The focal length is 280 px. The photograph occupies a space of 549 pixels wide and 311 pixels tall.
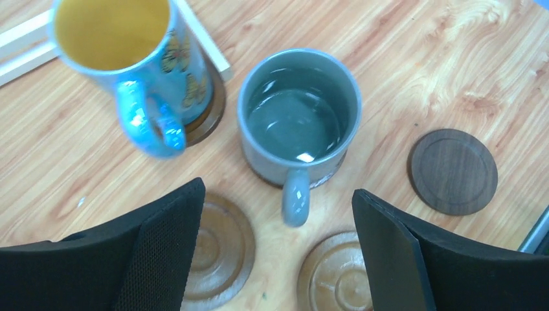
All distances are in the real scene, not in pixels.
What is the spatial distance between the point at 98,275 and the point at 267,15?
1.084 ft

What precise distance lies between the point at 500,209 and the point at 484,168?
1.72 inches

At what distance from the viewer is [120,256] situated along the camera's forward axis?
0.241 ft

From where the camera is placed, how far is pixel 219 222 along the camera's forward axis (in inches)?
10.55

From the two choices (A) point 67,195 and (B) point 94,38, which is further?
(A) point 67,195

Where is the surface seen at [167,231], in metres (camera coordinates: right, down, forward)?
(-0.042, 0.027, 0.103)

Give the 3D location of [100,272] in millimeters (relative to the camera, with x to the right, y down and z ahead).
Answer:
(-42, 27, 65)

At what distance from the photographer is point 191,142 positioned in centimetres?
28.7

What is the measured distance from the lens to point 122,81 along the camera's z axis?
183 millimetres

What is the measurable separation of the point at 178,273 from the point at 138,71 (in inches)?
5.21

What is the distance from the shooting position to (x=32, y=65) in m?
0.30

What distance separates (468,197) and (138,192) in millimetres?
333

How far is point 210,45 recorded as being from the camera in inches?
11.62

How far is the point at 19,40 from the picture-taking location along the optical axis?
27.8 cm

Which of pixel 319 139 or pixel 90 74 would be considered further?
pixel 319 139

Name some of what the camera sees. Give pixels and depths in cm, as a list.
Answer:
- grey-blue cup (299, 123): 28.3 cm

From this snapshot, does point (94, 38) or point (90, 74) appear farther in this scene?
point (94, 38)

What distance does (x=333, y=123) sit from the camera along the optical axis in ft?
0.85
